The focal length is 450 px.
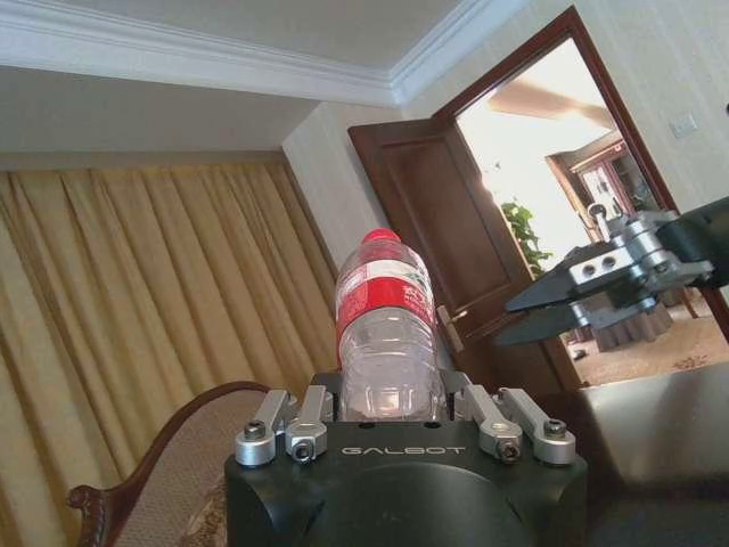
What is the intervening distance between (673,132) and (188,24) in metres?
2.173

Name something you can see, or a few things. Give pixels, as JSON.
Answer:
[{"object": "cap", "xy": [384, 235]}]

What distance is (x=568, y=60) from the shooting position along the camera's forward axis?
7.656 feet

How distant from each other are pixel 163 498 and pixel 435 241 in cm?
164.1

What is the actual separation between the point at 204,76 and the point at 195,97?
95 mm

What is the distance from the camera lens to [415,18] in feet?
7.924

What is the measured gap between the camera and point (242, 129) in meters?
2.358

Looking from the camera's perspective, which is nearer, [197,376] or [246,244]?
[197,376]

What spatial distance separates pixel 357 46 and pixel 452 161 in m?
0.829

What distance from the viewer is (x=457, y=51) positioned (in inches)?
102.90

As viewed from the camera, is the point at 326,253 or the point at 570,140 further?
the point at 326,253

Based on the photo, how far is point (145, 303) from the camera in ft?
7.245

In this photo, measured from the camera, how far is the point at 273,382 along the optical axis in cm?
249.4

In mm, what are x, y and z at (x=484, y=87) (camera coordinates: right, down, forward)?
(673, -1101, 2556)

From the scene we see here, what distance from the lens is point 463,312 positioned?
2254mm

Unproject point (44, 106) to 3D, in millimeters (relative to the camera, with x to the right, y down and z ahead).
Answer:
(-1187, -637, 1636)

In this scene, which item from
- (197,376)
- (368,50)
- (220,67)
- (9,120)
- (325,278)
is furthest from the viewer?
(325,278)

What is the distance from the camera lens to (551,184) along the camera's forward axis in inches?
114.77
